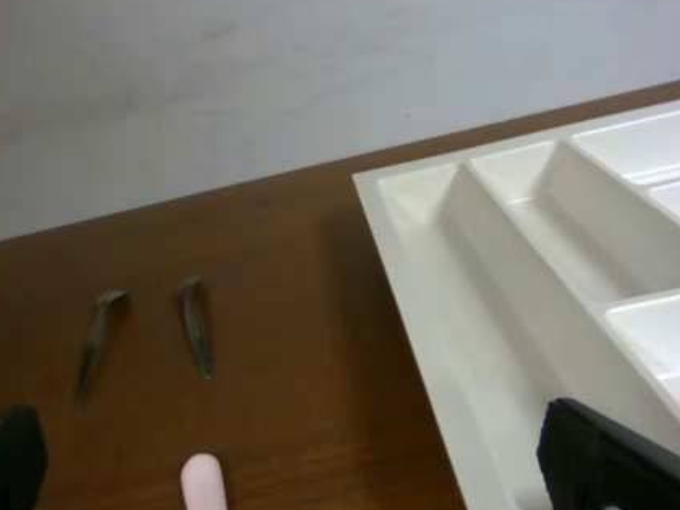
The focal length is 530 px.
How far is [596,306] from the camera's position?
0.915ft

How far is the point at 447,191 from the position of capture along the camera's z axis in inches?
17.76

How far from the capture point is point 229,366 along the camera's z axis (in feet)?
1.177

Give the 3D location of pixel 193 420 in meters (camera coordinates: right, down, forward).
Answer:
(-0.092, 0.104, 0.325)

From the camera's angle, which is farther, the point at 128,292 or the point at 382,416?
the point at 128,292

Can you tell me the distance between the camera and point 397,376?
32.7cm

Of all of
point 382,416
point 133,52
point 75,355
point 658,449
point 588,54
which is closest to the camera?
point 658,449

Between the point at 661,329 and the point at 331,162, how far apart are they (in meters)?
0.403

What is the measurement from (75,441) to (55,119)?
375 millimetres

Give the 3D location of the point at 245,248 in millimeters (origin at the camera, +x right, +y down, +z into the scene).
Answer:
(-89, -6, 486)

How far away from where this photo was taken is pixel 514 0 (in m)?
0.560

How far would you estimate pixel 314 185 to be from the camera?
1.881 ft

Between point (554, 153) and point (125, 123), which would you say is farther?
point (125, 123)

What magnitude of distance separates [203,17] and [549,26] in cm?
37.0

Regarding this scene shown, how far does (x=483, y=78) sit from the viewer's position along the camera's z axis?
23.49 inches

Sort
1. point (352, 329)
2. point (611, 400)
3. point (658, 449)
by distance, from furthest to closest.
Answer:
1. point (352, 329)
2. point (611, 400)
3. point (658, 449)

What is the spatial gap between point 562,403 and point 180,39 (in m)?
0.539

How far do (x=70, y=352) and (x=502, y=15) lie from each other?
535mm

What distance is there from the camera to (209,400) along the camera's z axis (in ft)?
1.101

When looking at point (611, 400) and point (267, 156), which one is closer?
point (611, 400)

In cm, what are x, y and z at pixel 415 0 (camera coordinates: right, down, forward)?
(7.7, -26.3, 54.5)

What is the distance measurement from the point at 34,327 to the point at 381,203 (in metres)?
0.318

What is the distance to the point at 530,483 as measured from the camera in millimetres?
260
